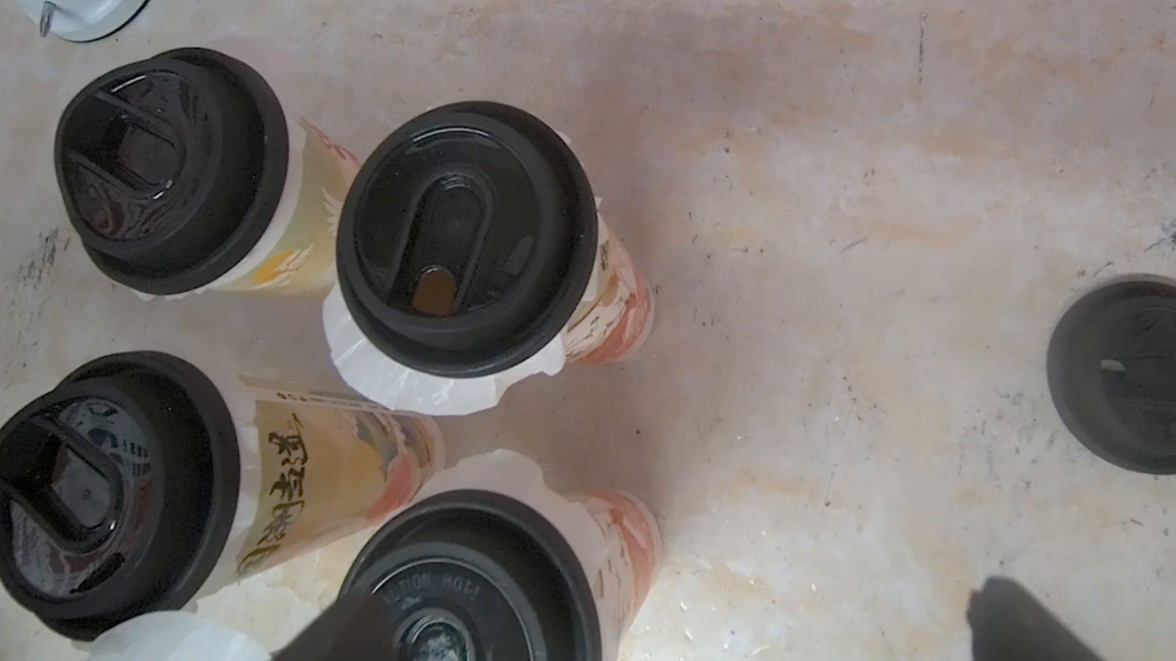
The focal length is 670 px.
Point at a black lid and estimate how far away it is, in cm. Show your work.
Location: (468, 222)
Opposite edges: (345, 206), (590, 272)
Size in the image = √((590 - 345)² + (272 - 206)²) = 254 px
Actual size ≈ 8.3 cm
Distance from the camera = focal length · actual size / size in the image = 670 · 8.3 / 254 = 21.9 cm
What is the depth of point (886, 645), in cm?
34.1
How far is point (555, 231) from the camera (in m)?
0.215
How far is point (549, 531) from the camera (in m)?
0.208
